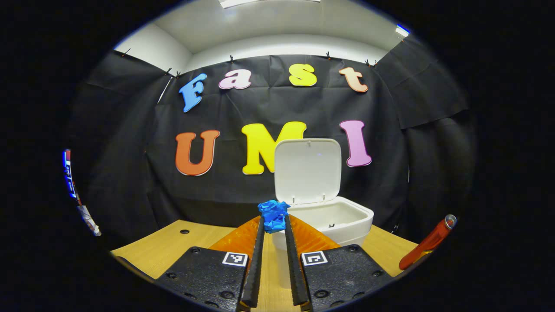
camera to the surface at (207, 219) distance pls around 60.9 centimetres
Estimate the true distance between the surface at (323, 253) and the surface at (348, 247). around 1.8 centimetres
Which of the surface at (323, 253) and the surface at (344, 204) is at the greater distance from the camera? the surface at (344, 204)
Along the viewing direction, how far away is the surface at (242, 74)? around 71.5 centimetres
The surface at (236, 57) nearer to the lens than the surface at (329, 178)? no
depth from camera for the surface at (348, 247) around 6.2 centimetres
